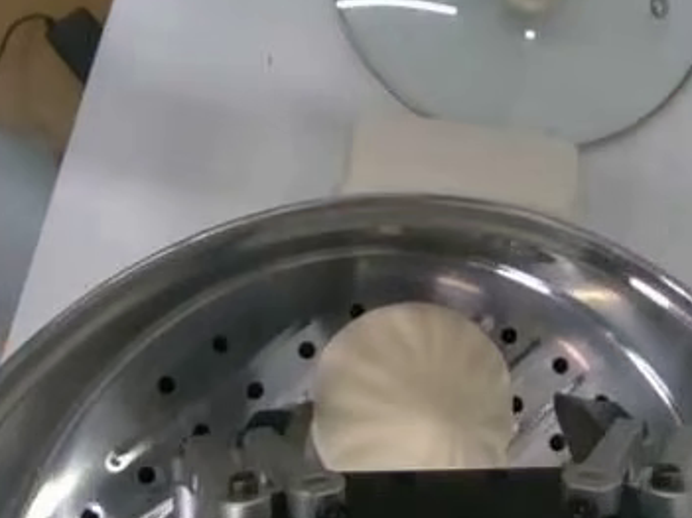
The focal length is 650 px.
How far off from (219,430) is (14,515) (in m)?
0.074

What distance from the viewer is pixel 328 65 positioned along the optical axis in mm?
441

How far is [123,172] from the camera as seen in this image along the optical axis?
429mm

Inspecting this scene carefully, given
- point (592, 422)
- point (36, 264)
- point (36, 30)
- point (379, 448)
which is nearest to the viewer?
point (592, 422)

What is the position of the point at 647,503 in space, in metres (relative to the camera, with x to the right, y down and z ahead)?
(0.071, 0.057, 0.144)

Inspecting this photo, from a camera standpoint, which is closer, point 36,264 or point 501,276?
point 501,276

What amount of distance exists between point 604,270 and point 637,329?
0.090 feet

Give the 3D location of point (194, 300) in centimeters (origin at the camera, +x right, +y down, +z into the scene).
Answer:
(-5.4, 1.5, 24.4)

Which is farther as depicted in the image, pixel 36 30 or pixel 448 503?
pixel 36 30

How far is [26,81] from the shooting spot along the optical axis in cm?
121.7

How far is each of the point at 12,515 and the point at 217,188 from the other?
0.237 m

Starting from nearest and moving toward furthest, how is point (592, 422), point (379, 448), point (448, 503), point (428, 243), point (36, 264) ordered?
point (448, 503) → point (592, 422) → point (379, 448) → point (428, 243) → point (36, 264)

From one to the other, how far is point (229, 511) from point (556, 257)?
0.157 meters

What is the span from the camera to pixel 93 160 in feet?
1.409

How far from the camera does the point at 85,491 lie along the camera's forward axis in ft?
0.821

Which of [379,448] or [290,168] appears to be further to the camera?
[290,168]

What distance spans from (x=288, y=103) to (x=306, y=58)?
0.112ft

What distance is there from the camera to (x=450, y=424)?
0.745 feet

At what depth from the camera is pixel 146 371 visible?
0.254 metres

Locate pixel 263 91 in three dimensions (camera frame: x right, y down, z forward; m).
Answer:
(-0.053, -0.110, 0.438)

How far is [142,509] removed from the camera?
257 mm

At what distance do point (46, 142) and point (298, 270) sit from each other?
1.089 m

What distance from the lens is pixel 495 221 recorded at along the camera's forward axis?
243 mm
